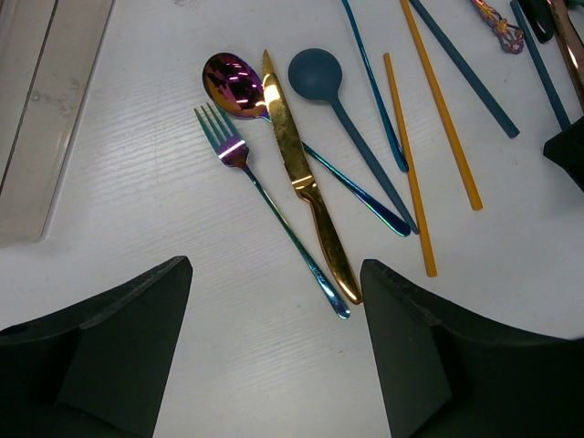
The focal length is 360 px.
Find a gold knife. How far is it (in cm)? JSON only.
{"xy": [286, 134], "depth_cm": 28.2}
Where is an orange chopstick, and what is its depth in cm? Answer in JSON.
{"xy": [414, 189], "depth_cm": 29.2}
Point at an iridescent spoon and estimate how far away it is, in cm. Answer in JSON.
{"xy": [232, 84], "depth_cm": 26.0}
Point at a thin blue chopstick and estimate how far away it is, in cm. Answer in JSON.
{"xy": [485, 96], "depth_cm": 28.9}
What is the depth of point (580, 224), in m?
0.302
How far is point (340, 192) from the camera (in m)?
0.292
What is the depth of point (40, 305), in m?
0.288
